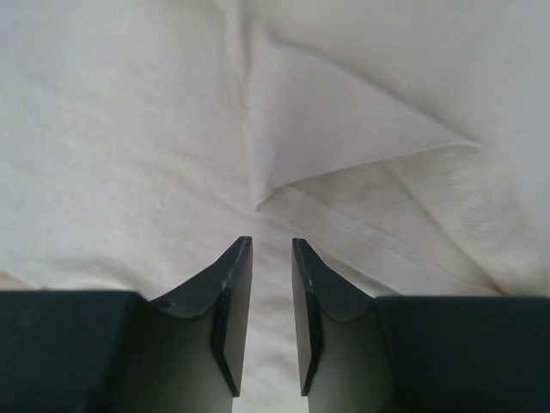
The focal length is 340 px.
**Question:** which way to nudge the arm for the cloth at (379, 128), left or right
**Answer:** Right.

